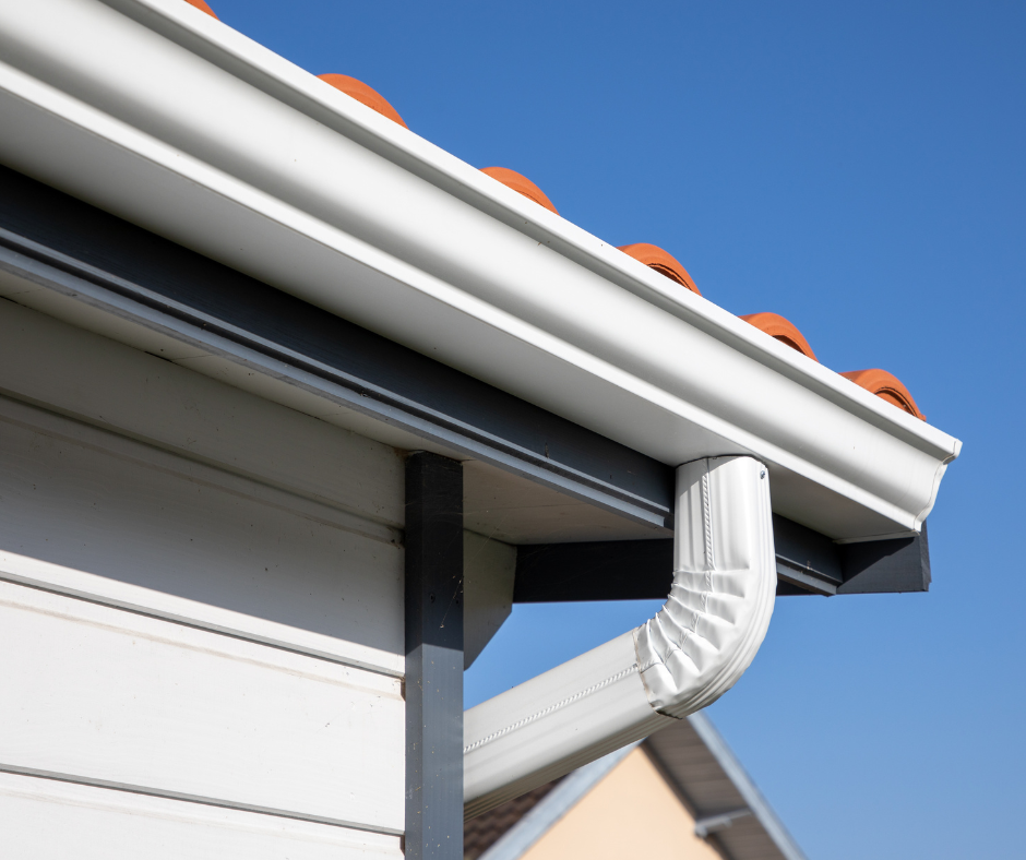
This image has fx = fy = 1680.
[request] Which object, the spot at (120, 387) or the spot at (165, 105), has more distance to the camera?
[reply] The spot at (120, 387).
[request] Would you say the terracotta roof tile seen at (364, 95) sits under 3 ft away from the camera?
[reply] No.
[request] Range to the spot at (129, 564)?
[reply] Around 6.7 ft.
[request] please estimate depth for the spot at (223, 184)
[reply] Around 5.9 ft.
